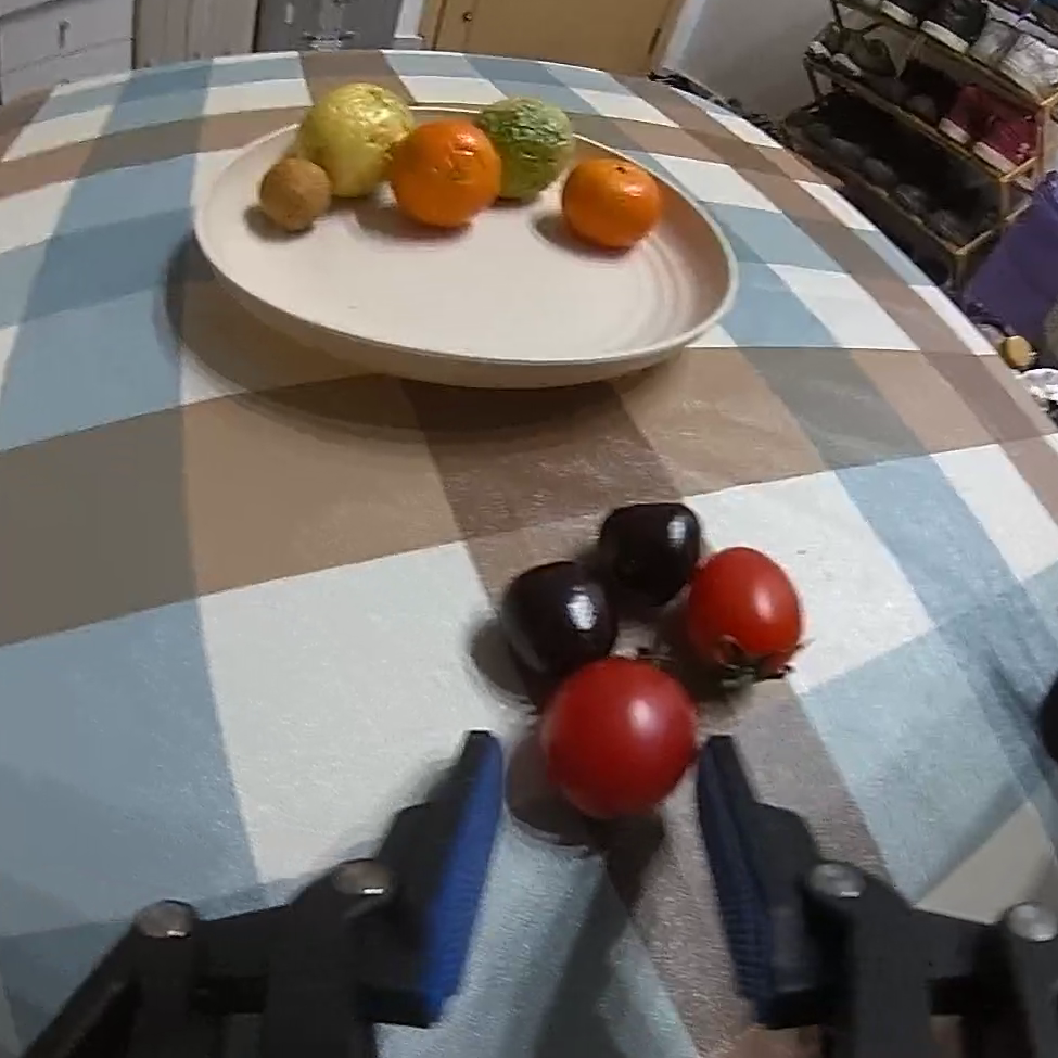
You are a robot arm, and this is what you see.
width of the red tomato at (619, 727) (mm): 28
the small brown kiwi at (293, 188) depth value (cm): 18.7
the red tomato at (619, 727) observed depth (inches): 4.6
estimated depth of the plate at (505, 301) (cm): 21.3
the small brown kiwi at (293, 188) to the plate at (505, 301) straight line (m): 0.090
